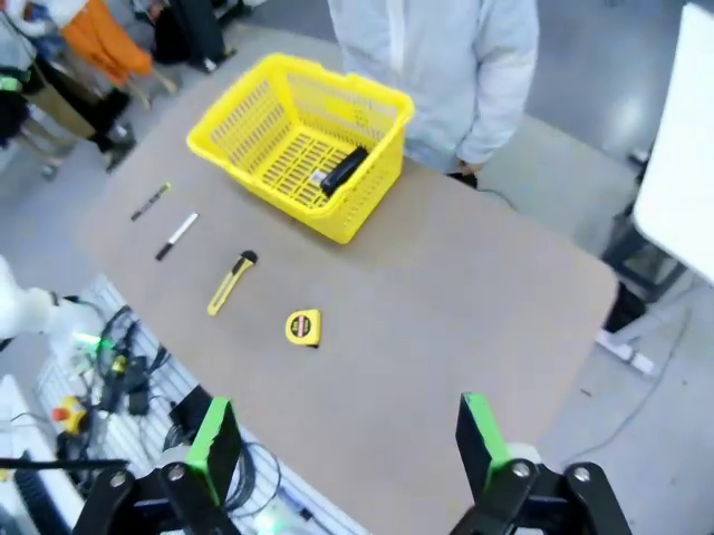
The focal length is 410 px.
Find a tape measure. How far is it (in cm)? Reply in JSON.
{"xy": [304, 322], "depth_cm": 68.6}
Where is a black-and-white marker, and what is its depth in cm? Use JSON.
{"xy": [180, 233], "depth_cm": 83.6}
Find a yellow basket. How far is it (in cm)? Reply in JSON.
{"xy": [291, 119], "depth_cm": 84.0}
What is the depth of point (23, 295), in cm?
71.1
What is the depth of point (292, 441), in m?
0.635
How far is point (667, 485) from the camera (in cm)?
112.2
